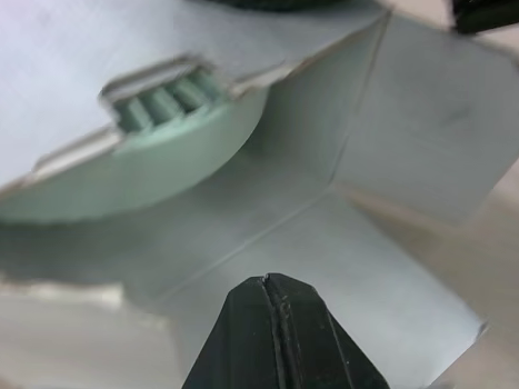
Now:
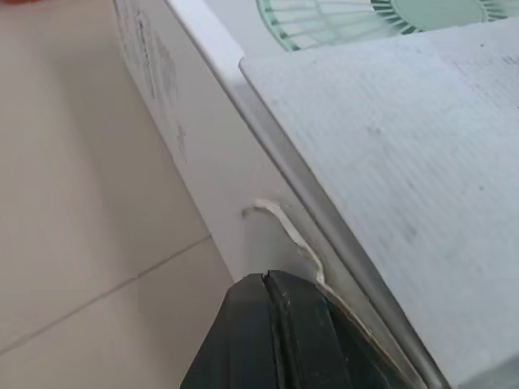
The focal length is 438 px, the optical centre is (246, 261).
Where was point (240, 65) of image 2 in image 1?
out of view
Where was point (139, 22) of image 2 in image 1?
out of view
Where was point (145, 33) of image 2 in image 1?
out of view
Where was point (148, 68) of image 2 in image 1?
out of view
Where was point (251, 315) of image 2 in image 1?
on the gripper
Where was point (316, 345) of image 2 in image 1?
on the gripper
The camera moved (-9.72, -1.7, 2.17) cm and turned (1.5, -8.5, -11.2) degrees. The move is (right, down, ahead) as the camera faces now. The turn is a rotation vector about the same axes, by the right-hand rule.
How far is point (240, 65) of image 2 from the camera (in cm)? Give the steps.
Same point in image 1: out of view, so can't triangulate
Depth by eye ≈ 9.5 cm
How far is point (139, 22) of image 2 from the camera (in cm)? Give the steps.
Same point in image 1: out of view, so can't triangulate
Depth by eye ≈ 16.0 cm
